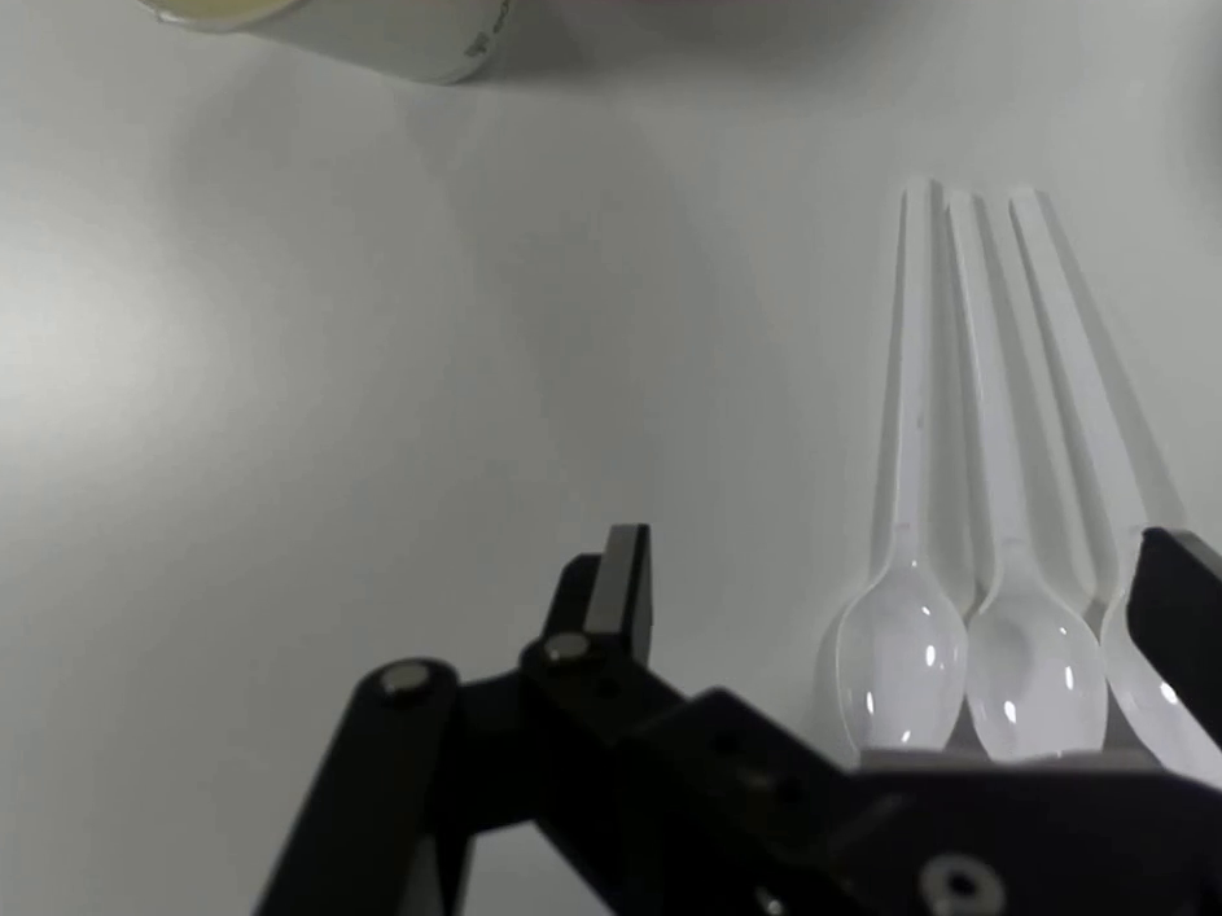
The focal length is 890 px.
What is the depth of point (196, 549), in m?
0.302
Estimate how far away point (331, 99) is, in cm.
27.2
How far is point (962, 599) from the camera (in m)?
0.252
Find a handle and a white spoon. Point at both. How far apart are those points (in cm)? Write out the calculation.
Handle: at (993, 419), depth ≈ 24.5 cm
White spoon: at (1033, 648), depth ≈ 24.4 cm
Offset in the image plane ≈ 6.4 cm
Depth offset = 24.5 − 24.4 = 0.1 cm
Total distance = √(offset in the image plane² + depth offset²) = √(6.4² + 0.1²) = 6.4 cm
